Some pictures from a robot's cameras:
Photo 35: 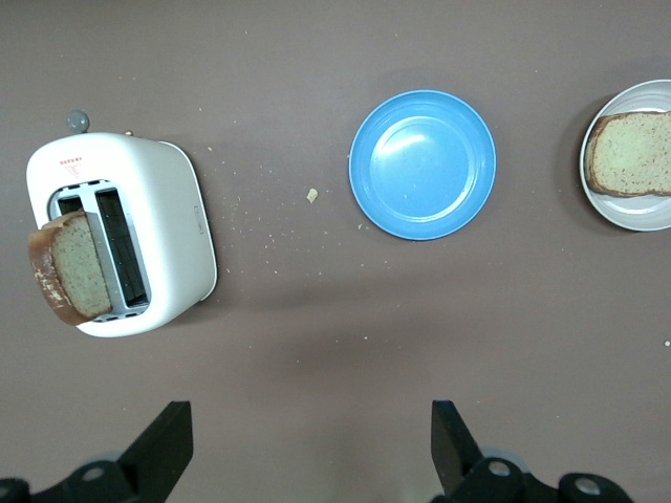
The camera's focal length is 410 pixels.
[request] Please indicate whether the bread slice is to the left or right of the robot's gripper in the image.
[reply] Left.
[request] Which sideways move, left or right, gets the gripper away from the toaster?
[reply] Right.
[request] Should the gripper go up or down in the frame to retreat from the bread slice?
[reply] Down.
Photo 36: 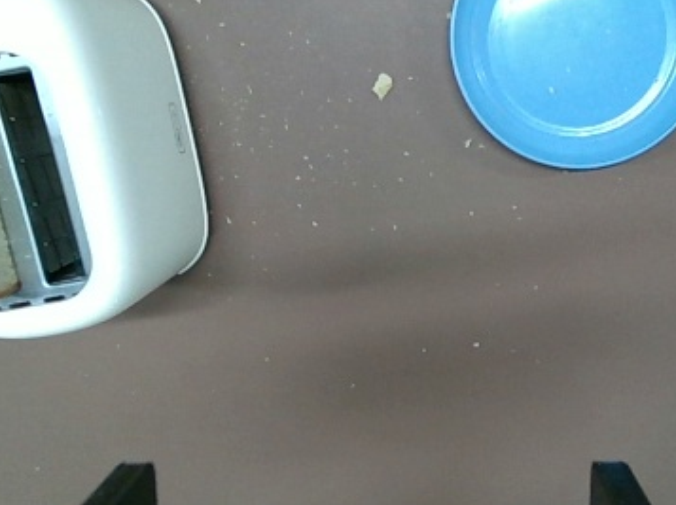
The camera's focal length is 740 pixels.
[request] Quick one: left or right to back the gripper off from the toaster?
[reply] Right.
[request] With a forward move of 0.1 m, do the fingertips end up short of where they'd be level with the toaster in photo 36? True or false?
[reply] True.
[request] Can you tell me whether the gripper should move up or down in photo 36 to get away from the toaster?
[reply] Down.
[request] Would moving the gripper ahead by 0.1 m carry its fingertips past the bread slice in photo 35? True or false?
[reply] False.
